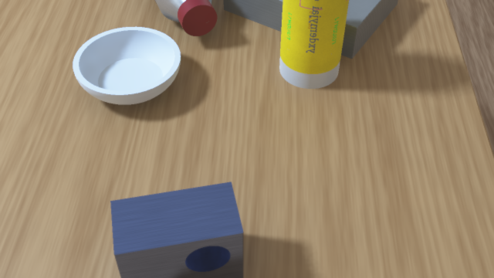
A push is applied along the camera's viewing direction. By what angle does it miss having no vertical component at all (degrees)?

47

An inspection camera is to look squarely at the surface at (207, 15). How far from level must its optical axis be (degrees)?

0

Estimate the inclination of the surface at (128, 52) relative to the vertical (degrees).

44

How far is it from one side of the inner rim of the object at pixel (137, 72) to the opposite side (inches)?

3

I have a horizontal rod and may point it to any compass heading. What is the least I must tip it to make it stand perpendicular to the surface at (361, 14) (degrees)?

89

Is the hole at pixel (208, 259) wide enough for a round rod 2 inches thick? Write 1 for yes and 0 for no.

0

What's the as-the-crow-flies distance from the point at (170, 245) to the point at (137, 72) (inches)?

8

